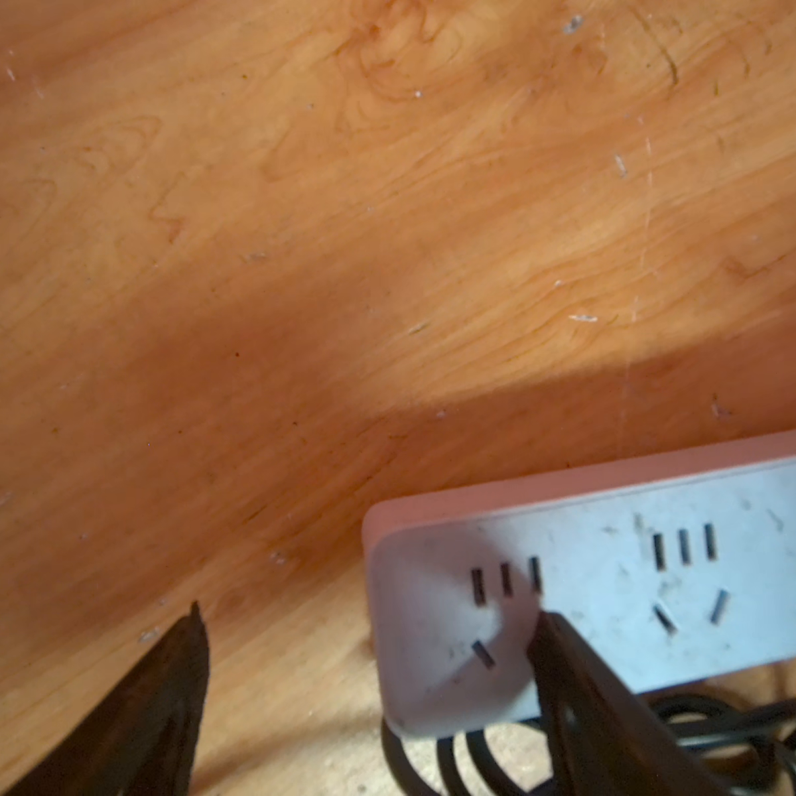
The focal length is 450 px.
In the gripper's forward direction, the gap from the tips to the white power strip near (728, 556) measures 10 millimetres.
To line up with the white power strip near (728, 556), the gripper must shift right.
